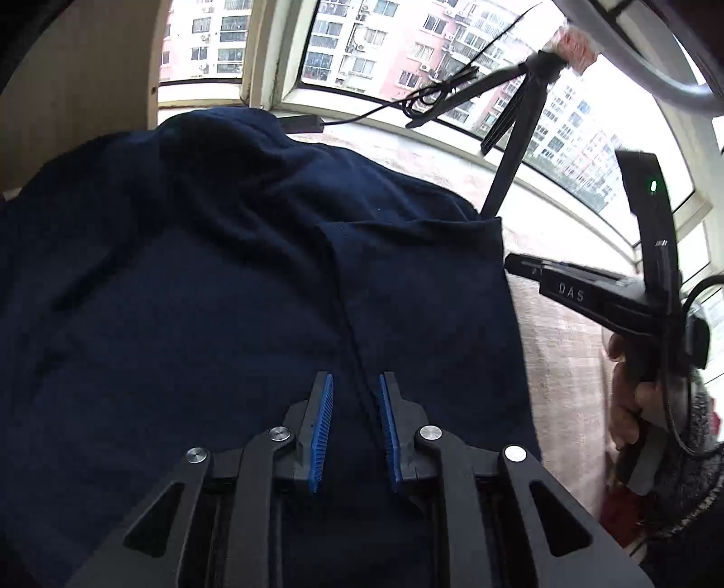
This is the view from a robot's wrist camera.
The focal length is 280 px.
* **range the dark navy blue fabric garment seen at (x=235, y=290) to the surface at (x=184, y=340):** 0.04 m
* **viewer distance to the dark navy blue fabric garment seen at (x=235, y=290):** 0.14 m
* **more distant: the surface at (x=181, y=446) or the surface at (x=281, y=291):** the surface at (x=281, y=291)
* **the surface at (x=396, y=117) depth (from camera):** 0.30 m
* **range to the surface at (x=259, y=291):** 0.15 m
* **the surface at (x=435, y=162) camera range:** 0.32 m
